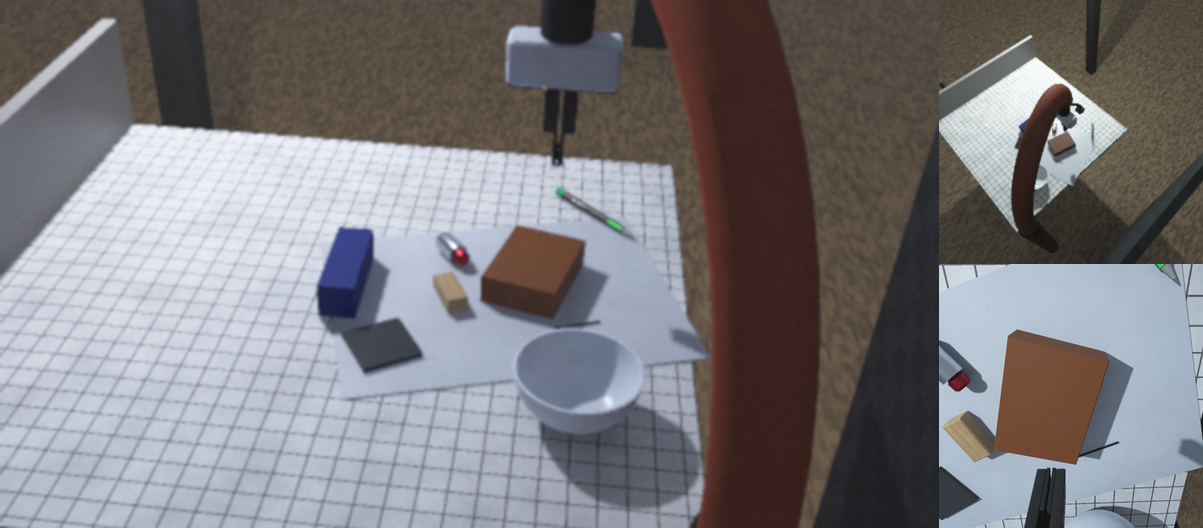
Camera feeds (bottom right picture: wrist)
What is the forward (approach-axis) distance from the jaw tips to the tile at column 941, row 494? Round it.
6 in

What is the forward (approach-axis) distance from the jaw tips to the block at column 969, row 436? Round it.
5 in

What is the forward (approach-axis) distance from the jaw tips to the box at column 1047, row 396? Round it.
4 in

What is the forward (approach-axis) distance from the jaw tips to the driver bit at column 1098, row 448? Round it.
6 in

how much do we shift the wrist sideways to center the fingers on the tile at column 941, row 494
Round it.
6 in to the left

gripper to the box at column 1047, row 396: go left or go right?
left

